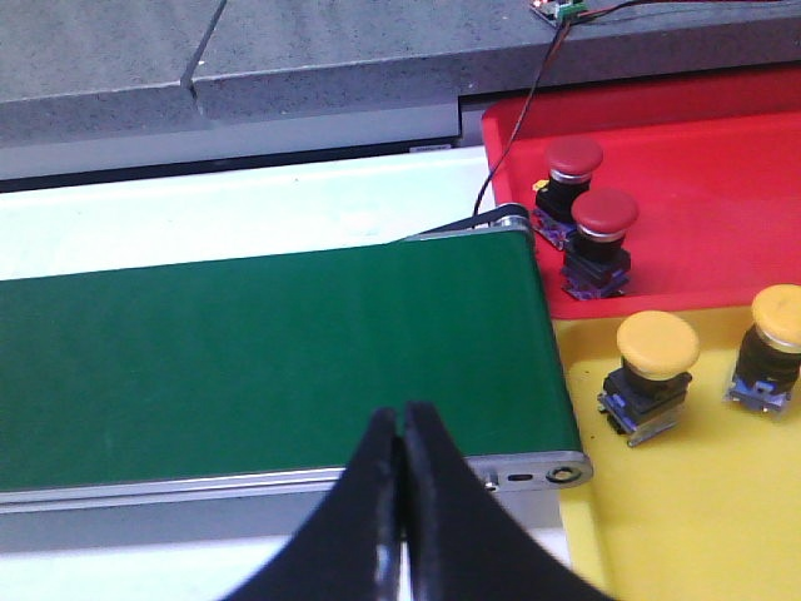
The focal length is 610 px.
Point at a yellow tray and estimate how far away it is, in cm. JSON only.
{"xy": [685, 516], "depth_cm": 31.1}
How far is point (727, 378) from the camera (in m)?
0.361
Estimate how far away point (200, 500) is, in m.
0.300
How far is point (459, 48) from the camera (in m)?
0.490
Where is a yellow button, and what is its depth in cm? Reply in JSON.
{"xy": [657, 343], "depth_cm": 29.7}
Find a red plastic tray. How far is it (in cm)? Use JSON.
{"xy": [702, 147], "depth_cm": 51.0}
